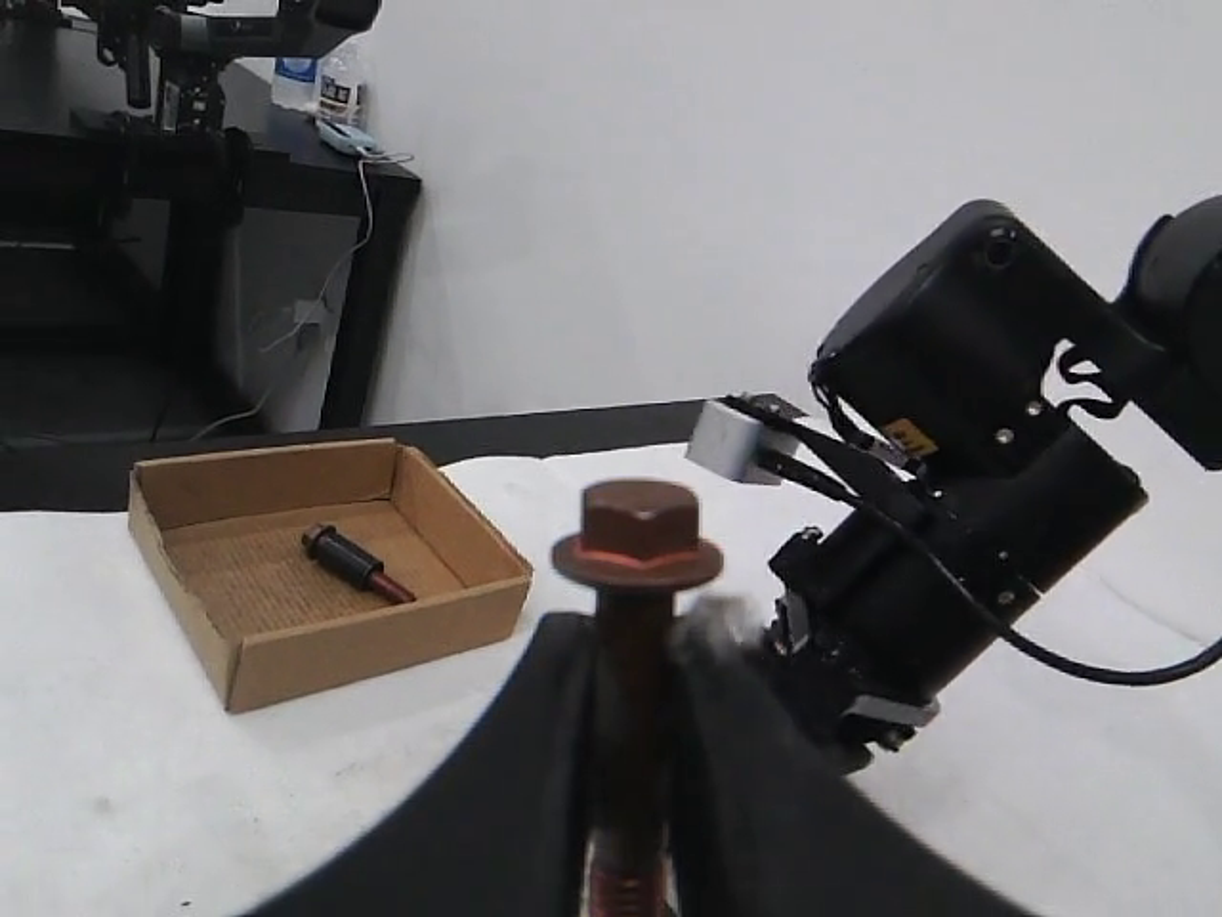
[request] Quick one: depth of the box? Give it in inches.
[reply] 17.2 inches
[request] need width of the box
Give it in inches.
[reply] 6.5 inches
[request] What's the distance from my viewpoint to the copper bolt? Give it in inches.
[reply] 3.9 inches
